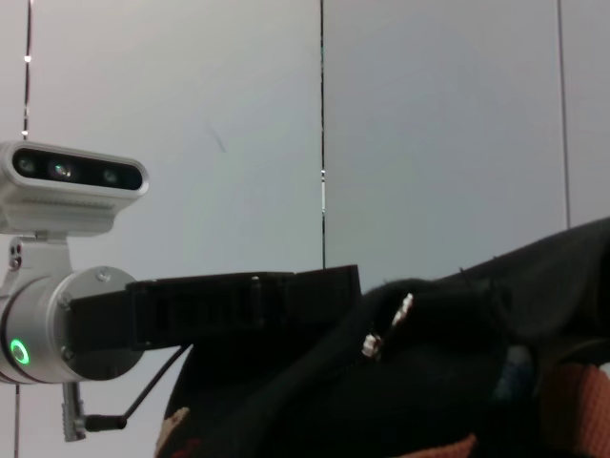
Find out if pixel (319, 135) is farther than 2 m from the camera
No.
